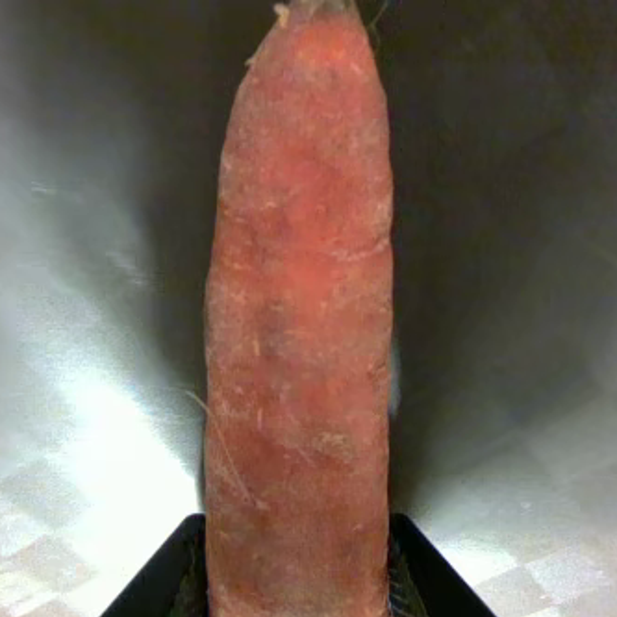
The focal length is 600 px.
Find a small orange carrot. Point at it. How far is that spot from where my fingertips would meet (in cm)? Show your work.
Where the fingertips would meet: at (280, 547), depth ≈ 9.5 cm
Small orange carrot: at (301, 334), depth ≈ 6.9 cm
Forward = object depth − fingertip depth = 6.9 − 9.5 = -2.6 cm
Right of the fingertips ≈ 0.3 cm
Down from the fingertips ≈ -3.4 cm
Total distance = √(forward² + right² + down²) = √((-2.6)² + 0.3² + (-3.4)²) = 4.3 cm
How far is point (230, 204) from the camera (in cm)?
6.8
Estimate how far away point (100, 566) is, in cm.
10.7
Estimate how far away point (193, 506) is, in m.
0.098
